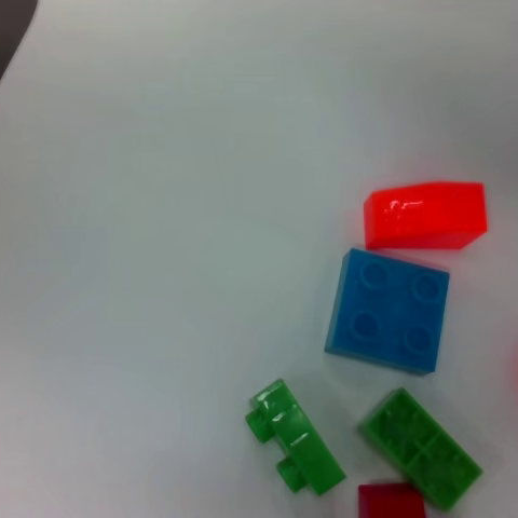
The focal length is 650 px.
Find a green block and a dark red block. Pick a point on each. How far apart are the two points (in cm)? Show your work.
Green block: pixel (420, 448), depth ≈ 18.2 cm
Dark red block: pixel (392, 501), depth ≈ 17.8 cm
Gap across the image ≈ 1.6 cm
Depth gap = 18.2 − 17.8 = 0.4 cm
Straight-line distance = √(gap across the image² + depth gap²) = √(1.6² + 0.4²) = 1.6 cm
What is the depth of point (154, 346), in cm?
19.2
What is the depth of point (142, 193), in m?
0.20
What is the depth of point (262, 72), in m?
0.22
